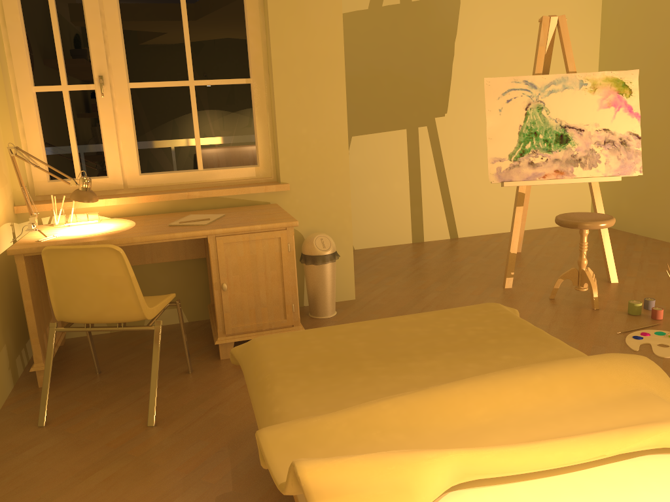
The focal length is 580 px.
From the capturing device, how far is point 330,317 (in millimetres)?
3683

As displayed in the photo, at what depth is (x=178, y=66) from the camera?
3532mm

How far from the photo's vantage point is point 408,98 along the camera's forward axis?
5.25 metres

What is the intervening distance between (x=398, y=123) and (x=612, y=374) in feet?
12.7

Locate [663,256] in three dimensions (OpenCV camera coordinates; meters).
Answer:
(2.64, 0.04, 4.66)

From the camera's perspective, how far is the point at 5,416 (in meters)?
2.63

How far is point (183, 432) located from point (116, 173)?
1.81 m

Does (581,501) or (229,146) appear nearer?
(581,501)

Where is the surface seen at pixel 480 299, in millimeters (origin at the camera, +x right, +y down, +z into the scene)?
(973, 321, 3879)

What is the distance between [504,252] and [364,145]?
1558mm

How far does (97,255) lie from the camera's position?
95.2 inches

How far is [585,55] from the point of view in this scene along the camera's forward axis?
18.4 ft

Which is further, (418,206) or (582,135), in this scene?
(418,206)

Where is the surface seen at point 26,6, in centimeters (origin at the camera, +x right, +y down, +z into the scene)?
(-173, -137, 326)

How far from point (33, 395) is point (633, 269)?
4050 mm

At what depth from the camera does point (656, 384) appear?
5.76 ft

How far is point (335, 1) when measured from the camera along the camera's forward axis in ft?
11.6

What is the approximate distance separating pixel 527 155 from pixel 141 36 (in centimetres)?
260

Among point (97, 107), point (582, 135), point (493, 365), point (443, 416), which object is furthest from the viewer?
point (582, 135)

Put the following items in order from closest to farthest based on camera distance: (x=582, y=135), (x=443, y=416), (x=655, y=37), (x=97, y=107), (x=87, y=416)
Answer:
(x=443, y=416)
(x=87, y=416)
(x=97, y=107)
(x=582, y=135)
(x=655, y=37)

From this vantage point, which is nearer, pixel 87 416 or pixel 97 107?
pixel 87 416

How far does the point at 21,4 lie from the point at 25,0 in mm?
34

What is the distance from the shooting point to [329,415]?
1559mm
